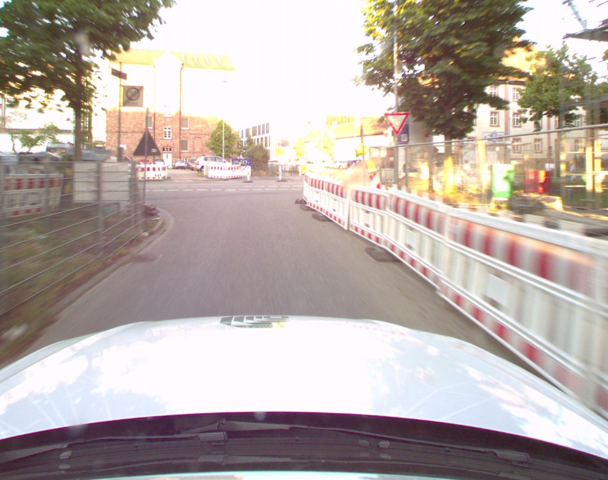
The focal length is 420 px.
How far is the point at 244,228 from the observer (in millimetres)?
10027

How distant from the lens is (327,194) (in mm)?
11076

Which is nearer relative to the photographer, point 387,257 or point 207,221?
point 387,257

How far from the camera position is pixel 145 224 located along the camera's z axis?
9.64 meters

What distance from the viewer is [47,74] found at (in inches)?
298

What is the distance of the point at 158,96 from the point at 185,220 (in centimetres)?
6150

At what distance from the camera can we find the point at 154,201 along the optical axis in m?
15.6

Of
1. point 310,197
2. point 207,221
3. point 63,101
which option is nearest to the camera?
point 63,101

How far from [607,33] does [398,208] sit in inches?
414

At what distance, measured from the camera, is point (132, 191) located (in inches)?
326

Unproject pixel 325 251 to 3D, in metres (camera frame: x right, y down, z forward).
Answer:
(0.33, 0.18, 7.74)

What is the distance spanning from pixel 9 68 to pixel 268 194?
486 inches

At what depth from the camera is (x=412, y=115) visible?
48.9 ft

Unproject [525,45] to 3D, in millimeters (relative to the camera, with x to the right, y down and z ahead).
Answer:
(6329, -5533, 12188)

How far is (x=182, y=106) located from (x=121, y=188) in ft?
212

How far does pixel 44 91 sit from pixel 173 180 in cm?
2382

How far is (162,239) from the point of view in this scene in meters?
8.69

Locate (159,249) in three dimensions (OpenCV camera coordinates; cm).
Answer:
(-272, 19, 774)

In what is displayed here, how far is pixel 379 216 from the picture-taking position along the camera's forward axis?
7.72 m

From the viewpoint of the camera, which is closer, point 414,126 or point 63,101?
point 63,101

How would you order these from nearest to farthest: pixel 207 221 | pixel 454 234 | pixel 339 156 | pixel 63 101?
pixel 454 234
pixel 63 101
pixel 207 221
pixel 339 156

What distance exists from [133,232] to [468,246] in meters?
6.33

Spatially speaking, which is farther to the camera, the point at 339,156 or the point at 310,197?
the point at 339,156
